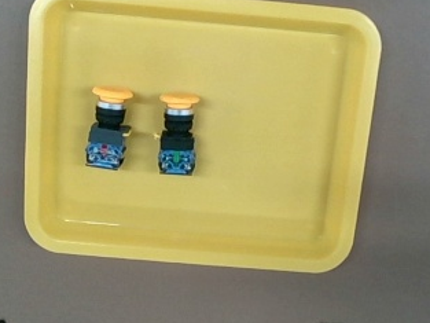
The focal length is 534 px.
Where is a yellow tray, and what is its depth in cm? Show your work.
Location: (202, 3)
Edge pixels: (26, 115), (367, 144)
Size in pixels = √((367 - 26)² + (144 - 115)²) = 342 px
Physical size ≈ 33.4 cm
Distance = focal length × physical size / size in pixels = 534 × 33.4 / 342 = 52.2 cm
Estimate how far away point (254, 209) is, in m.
0.562
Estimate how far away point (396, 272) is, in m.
0.575
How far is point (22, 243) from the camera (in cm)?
56.8
